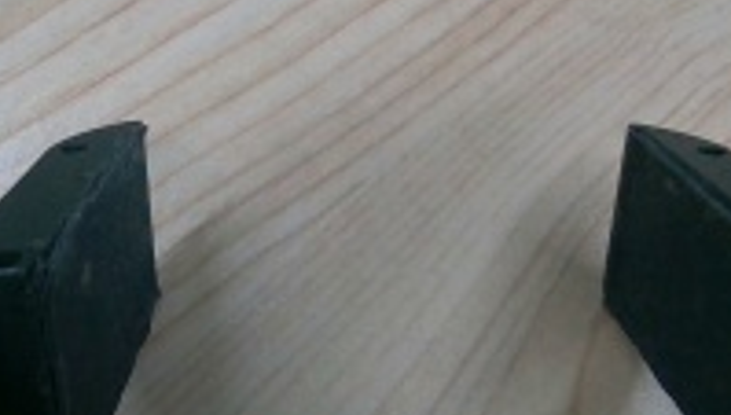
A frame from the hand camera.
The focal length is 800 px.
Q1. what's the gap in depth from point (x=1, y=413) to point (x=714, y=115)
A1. 6 cm.

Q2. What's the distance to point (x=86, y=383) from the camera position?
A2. 7 cm.

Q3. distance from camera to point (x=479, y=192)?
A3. 12 cm.

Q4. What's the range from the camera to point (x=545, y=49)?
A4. 13 cm.

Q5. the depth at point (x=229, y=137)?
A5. 12 cm.

